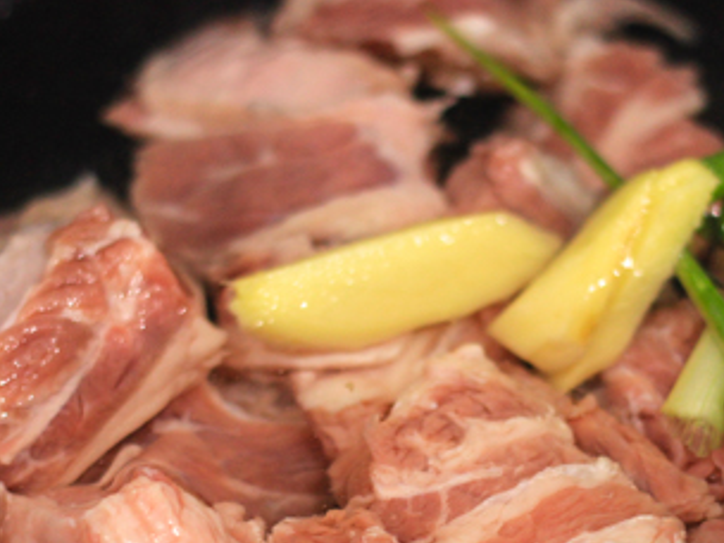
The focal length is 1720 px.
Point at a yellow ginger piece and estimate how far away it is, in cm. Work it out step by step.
Pixel: (391, 282)
Edge pixels: (236, 317), (560, 241)
Apparent size = sqrt((560 - 236)^2 + (317 - 241)^2) = 333 px
Actual size: about 5.5 cm
Depth = focal length * actual size / apparent size = 1720 * 5.5 / 333 = 28.4 cm
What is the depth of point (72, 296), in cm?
26.7
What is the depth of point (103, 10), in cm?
33.7
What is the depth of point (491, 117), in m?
0.332
